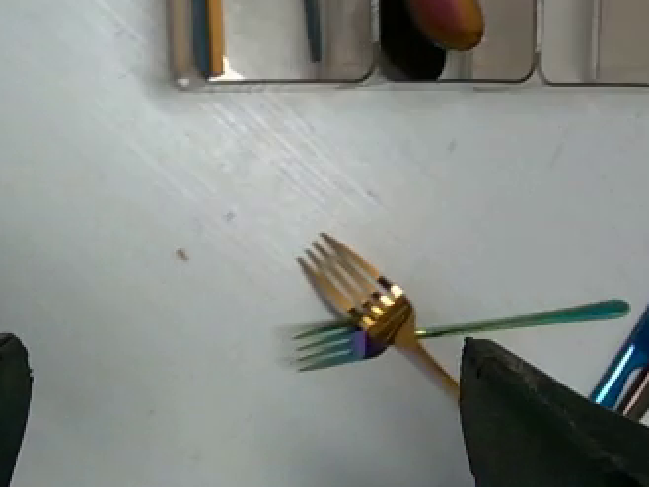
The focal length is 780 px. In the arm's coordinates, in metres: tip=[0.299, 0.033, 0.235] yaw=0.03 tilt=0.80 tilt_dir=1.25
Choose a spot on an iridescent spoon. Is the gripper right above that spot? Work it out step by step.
Iridescent spoon: pixel (442, 0)
Spot straight below the gripper: (102, 239)
Offset right in the picture ≈ 0.158 m
Offset up in the picture ≈ 0.110 m
Picture right, in the arm's axes = (cos(yaw), sin(yaw)) = (cos(0.03), sin(0.03)) = (1.000, 0.030)
Picture up, in the arm's axes = (-sin(yaw), cos(yaw)) = (-0.030, 1.000)
Move = offset right * picture right + offset up * picture up = 0.158 * (1.000, 0.030) + 0.110 * (-0.030, 1.000) = (0.155, 0.115) m
New position = tip + move = (0.299, 0.033) + (0.155, 0.115) = (0.454, 0.148) m
Length of the move = sqrt(0.155^2 + 0.115^2) = 0.193 m
Lined up (within 0.02 m)? 0.193 >= 0.02, so no
